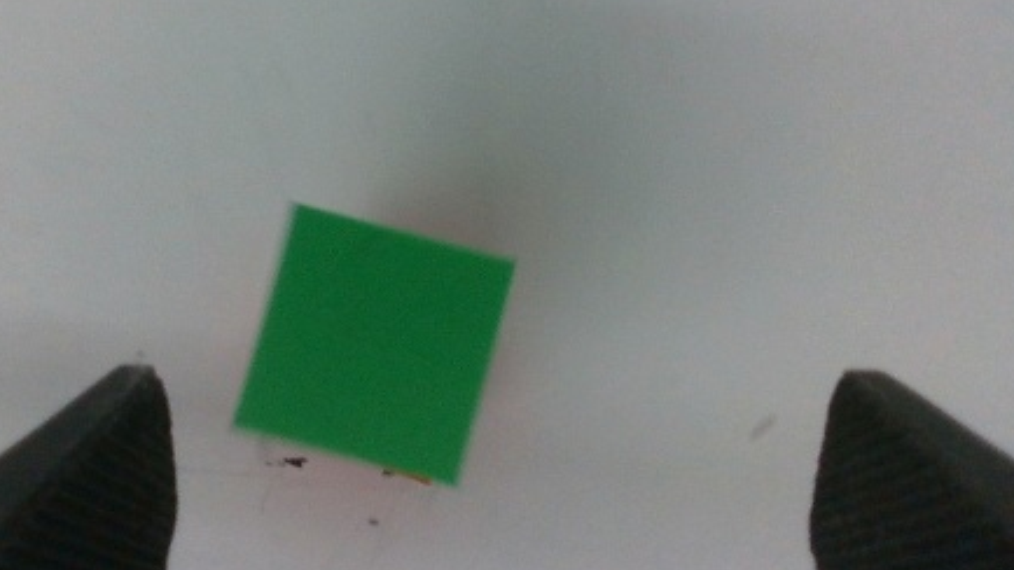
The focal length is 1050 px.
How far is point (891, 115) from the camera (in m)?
0.33
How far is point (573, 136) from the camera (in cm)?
32.2
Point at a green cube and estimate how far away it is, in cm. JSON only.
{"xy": [379, 342], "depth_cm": 20.1}
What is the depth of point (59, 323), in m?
0.30
